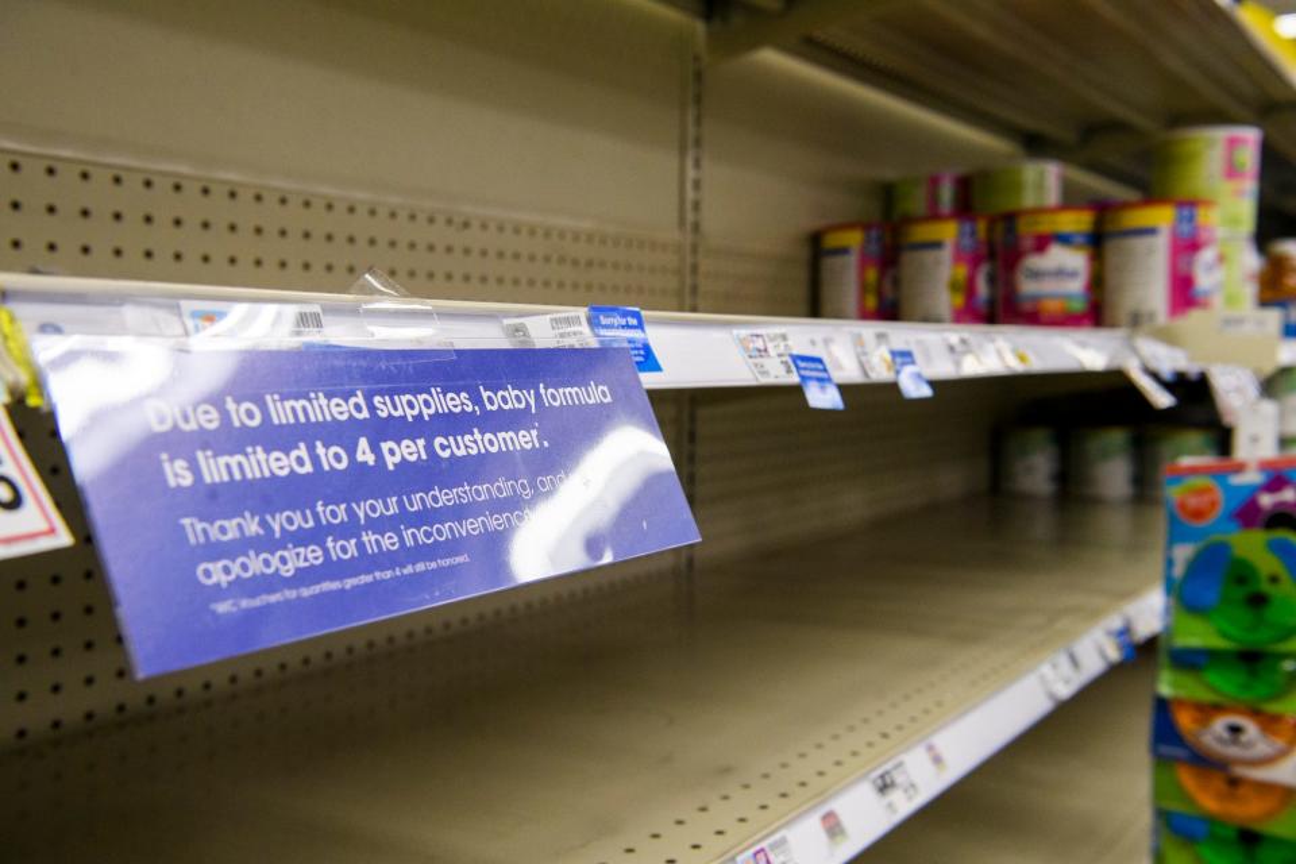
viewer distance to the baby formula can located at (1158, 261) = 1.79m
